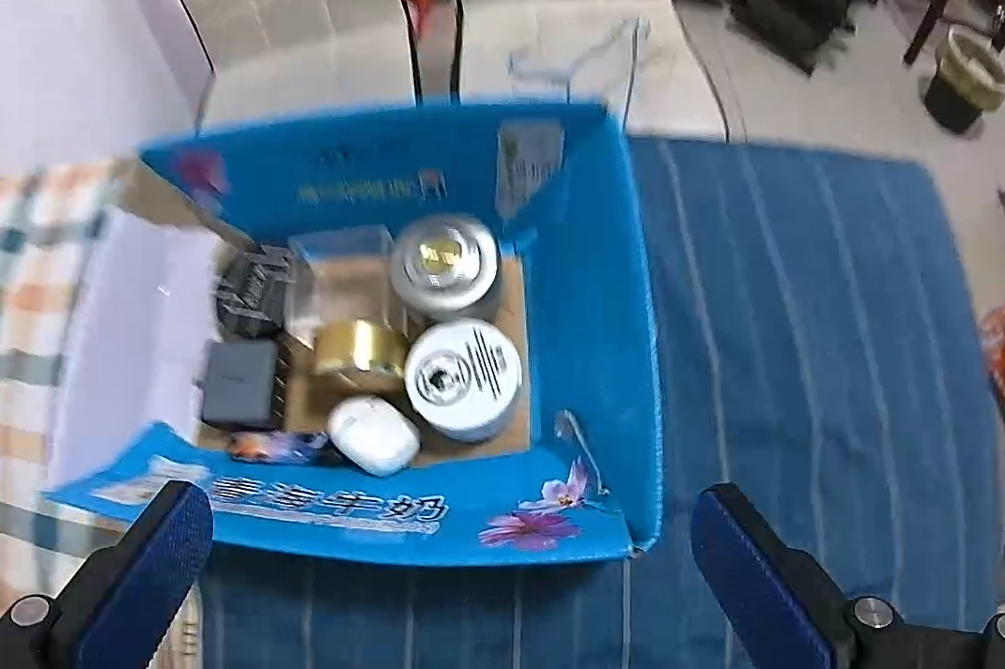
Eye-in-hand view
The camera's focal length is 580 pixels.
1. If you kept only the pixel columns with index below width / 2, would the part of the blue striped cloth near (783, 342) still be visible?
no
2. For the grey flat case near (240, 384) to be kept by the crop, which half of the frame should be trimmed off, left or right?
right
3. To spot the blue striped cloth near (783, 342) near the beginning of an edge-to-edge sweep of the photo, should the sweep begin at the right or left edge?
right
